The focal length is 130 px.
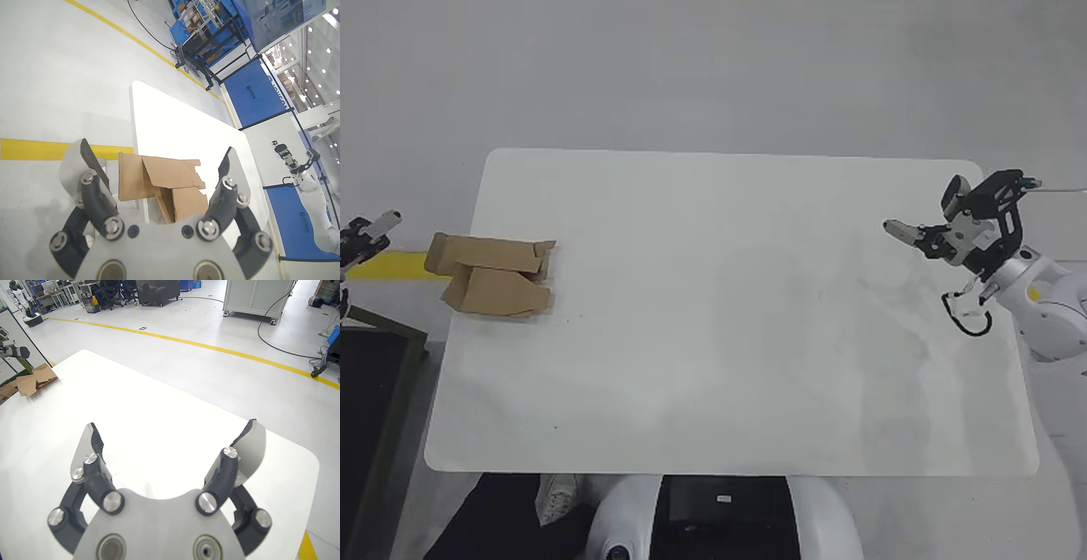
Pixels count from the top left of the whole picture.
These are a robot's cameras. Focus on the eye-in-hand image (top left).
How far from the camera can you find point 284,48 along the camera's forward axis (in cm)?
300.4

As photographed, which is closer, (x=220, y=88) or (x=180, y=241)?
(x=180, y=241)

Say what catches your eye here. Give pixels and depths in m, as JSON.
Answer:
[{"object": "carton", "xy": [162, 183], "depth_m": 0.229}]

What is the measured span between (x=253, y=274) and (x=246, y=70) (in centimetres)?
424.7

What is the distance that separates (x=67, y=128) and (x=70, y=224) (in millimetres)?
814

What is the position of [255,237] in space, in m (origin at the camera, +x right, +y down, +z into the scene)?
(0.050, 0.051, 0.064)

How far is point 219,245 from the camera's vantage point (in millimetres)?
52

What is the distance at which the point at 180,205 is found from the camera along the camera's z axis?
23.4 centimetres

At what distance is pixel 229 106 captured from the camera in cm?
350.7

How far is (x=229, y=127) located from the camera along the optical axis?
743mm

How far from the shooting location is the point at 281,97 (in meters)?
2.65

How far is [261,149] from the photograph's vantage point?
9.318ft

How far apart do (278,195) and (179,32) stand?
3880mm

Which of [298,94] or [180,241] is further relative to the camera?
[298,94]

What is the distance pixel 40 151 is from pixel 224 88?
422.3cm

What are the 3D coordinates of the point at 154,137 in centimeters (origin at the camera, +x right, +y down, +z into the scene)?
(-1.7, -1.1, 29.3)

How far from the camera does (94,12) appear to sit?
1.19 meters

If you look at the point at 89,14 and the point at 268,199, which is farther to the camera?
the point at 268,199
